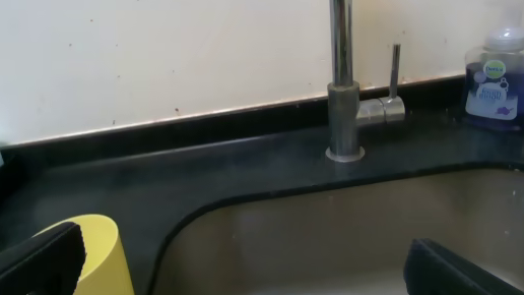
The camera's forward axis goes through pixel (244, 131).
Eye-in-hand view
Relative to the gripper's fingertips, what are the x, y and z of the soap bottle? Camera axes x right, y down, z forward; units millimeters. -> 310, -117, 297
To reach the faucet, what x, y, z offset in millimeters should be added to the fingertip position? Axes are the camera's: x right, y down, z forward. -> 128, -56, 295
